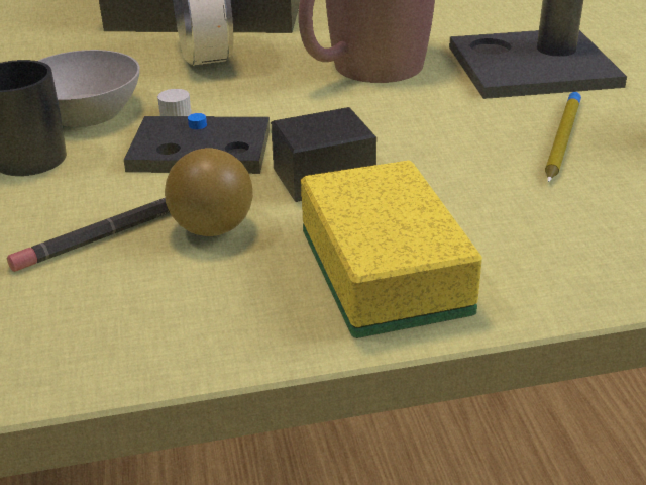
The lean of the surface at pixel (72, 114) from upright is 32°.
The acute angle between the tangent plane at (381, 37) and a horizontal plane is 84°.
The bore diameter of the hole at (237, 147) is 1.5 cm.
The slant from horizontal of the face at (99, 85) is 50°.
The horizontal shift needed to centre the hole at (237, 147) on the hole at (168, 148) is 4.3 cm.
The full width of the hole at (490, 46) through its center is 3.2 cm.
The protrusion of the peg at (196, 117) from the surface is 0.6 cm.
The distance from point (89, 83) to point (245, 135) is 15.0 cm.
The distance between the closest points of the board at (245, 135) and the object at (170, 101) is 1.1 cm.
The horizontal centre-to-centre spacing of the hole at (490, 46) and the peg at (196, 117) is 24.7 cm.
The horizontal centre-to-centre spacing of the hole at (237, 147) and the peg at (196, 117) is 4.2 cm.
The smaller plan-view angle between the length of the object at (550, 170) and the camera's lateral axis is 70°.
